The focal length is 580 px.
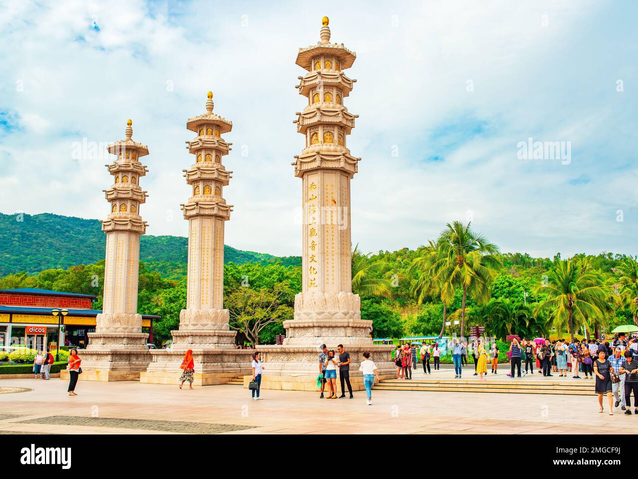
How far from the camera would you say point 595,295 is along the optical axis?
44.7m

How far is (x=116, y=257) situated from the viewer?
31481mm

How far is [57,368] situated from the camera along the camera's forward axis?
32.1 meters

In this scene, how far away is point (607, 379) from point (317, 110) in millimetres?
14543

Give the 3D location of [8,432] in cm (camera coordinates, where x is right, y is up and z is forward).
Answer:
(-533, -330, 1004)

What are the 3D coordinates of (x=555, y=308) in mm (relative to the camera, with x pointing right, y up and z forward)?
(19144, -5579, 47232)

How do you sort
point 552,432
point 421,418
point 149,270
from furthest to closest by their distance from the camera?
1. point 149,270
2. point 421,418
3. point 552,432

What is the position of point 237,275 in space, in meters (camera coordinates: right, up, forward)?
(-7.14, -3.15, 51.11)

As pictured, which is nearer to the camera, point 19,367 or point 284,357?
point 284,357

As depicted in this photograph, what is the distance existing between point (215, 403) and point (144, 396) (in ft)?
12.9

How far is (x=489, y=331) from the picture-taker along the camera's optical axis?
169 feet

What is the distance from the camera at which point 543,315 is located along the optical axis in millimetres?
51106

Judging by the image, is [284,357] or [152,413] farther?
[284,357]

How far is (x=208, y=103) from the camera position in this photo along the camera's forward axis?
3152cm

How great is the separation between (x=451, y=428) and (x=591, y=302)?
129ft

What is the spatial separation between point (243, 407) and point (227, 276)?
37250mm

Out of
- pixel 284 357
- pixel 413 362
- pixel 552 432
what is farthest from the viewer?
pixel 413 362

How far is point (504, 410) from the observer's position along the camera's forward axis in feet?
43.9

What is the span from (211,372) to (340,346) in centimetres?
1069

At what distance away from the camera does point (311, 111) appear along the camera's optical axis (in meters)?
23.3

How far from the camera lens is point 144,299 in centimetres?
6239

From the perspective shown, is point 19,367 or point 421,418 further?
point 19,367

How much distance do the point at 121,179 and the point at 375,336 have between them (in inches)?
1058
